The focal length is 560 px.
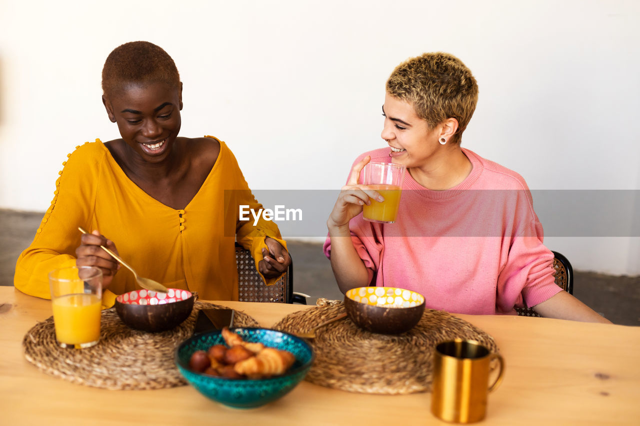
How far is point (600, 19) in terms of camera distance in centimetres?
376

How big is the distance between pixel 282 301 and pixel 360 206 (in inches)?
16.2

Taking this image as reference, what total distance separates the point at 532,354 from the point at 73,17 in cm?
445

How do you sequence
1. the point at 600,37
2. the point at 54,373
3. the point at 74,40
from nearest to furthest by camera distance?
1. the point at 54,373
2. the point at 600,37
3. the point at 74,40

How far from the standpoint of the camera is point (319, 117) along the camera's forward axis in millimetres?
4254

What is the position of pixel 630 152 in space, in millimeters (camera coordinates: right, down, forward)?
(2151, -419, 3900)

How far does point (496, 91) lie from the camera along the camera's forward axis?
392cm

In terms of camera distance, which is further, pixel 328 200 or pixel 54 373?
pixel 328 200

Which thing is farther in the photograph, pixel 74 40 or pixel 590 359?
pixel 74 40

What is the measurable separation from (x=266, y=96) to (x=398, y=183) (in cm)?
290

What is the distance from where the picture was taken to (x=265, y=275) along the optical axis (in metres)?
1.71

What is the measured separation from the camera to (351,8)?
13.3ft

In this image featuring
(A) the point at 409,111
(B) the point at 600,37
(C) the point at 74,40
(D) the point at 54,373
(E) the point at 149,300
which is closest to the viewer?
(D) the point at 54,373

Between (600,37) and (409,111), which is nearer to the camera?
(409,111)

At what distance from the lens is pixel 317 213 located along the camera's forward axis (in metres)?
4.47

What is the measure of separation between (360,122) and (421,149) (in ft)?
8.35

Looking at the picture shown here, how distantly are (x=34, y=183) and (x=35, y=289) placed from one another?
12.3 ft

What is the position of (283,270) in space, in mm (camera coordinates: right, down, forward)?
(-108, 169, 1655)

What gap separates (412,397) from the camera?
932 mm

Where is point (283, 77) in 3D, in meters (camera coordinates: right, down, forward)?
(-0.28, -1.02, 4.23)

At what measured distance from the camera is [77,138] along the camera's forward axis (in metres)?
4.61

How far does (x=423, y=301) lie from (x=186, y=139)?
1.03m

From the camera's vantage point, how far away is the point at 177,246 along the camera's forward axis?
176cm
